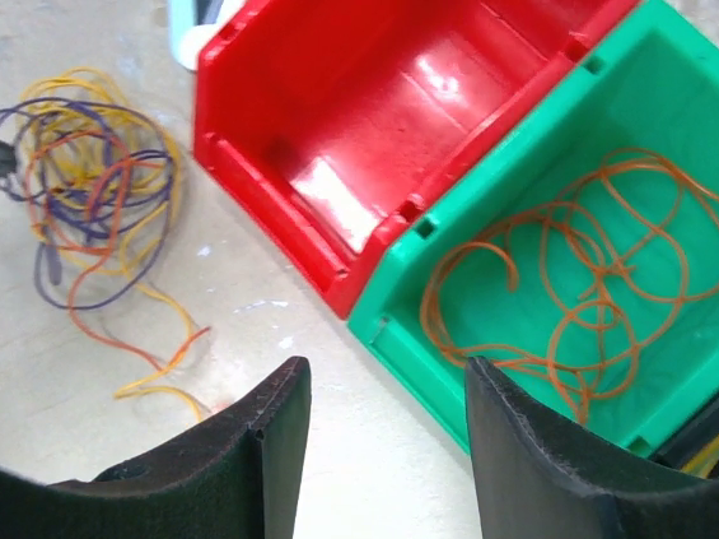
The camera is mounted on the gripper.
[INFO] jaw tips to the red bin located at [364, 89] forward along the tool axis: 20.2 cm
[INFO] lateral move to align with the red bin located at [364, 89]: 1.4 cm to the left
